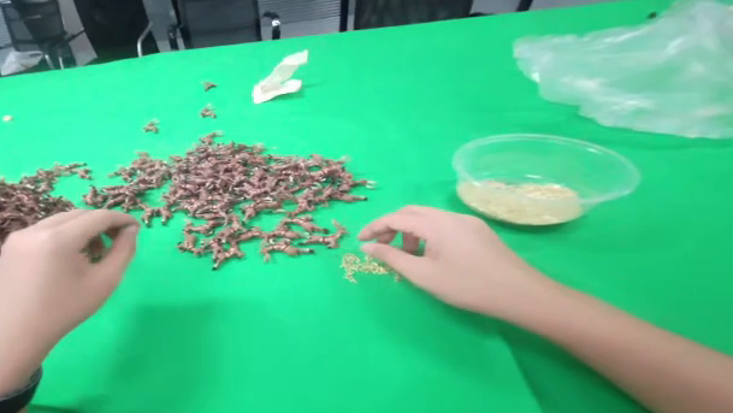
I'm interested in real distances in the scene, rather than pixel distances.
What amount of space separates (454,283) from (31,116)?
900 mm

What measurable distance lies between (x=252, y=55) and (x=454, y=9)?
1084 mm

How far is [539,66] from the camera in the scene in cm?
62.6

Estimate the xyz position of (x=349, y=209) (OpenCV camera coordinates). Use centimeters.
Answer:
(-2.1, 0.5, 44.8)

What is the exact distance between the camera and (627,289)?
1.362 ft

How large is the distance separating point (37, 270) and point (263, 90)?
635 millimetres

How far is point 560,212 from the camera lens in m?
0.460

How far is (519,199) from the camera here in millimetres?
473

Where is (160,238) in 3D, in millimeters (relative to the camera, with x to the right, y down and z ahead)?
(-221, 48, 376)

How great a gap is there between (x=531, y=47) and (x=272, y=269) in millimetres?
549

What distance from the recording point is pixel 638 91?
591 millimetres

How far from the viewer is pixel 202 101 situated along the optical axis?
696 millimetres

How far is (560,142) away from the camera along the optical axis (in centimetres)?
46.3

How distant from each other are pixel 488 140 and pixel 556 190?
11.0 cm

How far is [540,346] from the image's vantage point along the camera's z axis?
1.103ft

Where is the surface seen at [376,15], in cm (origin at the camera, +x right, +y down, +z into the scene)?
(2.2, -95.7, 155.1)

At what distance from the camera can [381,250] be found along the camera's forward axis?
355 millimetres
